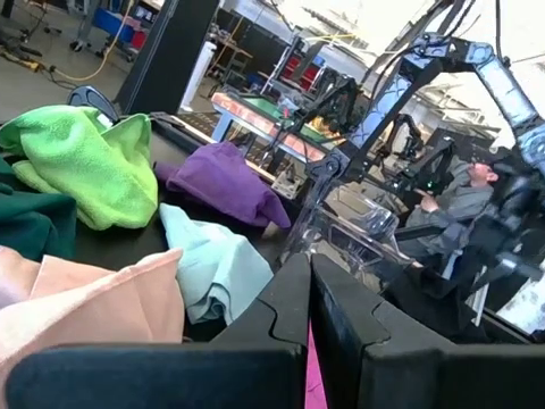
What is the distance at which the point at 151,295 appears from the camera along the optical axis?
0.817 ft

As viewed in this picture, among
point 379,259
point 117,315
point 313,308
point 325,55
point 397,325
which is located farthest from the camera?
point 325,55

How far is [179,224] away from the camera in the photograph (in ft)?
1.487

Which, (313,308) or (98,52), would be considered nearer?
(313,308)

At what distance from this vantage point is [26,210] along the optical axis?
0.300 metres

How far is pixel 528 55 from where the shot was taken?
394.4 cm

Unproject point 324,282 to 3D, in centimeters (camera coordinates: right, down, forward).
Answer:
(1.2, 1.8, 8.3)

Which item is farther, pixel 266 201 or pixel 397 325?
pixel 266 201

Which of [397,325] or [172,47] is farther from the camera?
[172,47]

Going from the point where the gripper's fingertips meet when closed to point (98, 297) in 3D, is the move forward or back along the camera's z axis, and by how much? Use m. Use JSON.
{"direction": "forward", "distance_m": 0.109}

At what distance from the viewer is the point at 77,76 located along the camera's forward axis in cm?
369.4

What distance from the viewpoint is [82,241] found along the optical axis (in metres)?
0.363

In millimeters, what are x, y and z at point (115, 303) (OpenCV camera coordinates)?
(-98, 62, 229)

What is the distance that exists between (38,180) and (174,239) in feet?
0.509

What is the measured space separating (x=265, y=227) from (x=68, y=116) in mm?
326

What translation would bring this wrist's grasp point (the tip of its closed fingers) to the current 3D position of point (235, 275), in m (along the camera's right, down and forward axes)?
(-0.049, 0.051, 0.259)

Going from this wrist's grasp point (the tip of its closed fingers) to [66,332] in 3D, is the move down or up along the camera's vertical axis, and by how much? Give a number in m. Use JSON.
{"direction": "down", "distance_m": 0.050}

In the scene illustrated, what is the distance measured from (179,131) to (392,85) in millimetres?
474

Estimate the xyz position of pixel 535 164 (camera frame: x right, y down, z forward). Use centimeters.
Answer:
(39.0, -6.0, 53.5)

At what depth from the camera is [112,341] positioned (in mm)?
223

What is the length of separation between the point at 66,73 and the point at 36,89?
1.981 feet

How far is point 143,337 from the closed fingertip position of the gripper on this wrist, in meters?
0.175

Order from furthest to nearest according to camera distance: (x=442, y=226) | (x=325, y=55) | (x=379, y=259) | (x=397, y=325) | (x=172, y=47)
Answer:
1. (x=325, y=55)
2. (x=172, y=47)
3. (x=442, y=226)
4. (x=379, y=259)
5. (x=397, y=325)

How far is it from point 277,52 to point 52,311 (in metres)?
4.624

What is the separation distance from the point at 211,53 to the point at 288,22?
1.013 meters

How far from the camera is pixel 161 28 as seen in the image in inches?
132.01

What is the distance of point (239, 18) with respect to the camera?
441.3 centimetres
